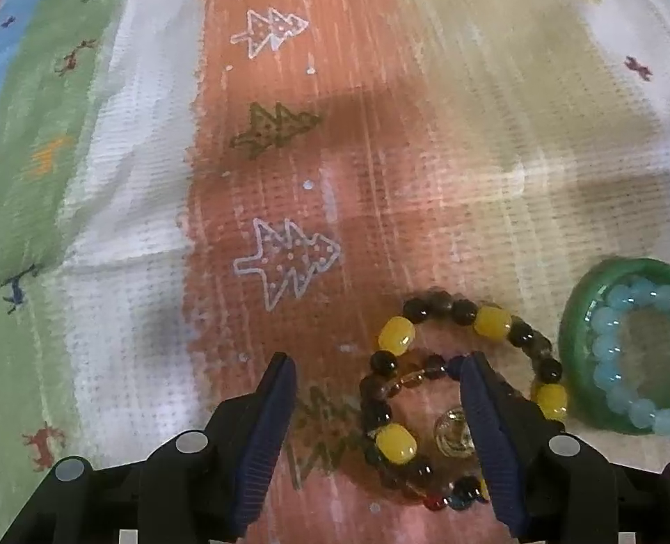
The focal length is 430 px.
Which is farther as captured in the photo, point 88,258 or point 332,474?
point 88,258

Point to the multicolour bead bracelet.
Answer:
(467,488)

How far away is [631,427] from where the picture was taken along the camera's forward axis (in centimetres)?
12.9

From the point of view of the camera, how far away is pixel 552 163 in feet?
0.525

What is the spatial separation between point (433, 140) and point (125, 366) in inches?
6.31

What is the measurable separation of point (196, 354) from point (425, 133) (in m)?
0.130

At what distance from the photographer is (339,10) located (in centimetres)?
20.1

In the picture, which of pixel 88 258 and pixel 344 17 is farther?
pixel 344 17

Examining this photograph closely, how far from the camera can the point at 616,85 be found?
16.3 cm

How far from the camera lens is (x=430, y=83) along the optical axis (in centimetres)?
18.1

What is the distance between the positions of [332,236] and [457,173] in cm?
5.7

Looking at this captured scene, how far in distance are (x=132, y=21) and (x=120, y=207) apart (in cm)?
14.3

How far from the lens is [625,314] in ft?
0.469

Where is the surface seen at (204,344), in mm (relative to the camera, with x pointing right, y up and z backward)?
(-51, -28, -161)

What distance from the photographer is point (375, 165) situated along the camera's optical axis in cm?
17.1

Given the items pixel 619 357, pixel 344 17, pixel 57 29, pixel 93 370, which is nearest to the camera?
pixel 619 357

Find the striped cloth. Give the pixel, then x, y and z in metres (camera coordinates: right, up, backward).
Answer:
(300,78), at (-0.018, 0.092, -0.191)

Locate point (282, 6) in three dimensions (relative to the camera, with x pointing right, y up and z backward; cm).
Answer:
(-3.3, 14.8, -20.6)

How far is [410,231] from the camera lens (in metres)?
0.165
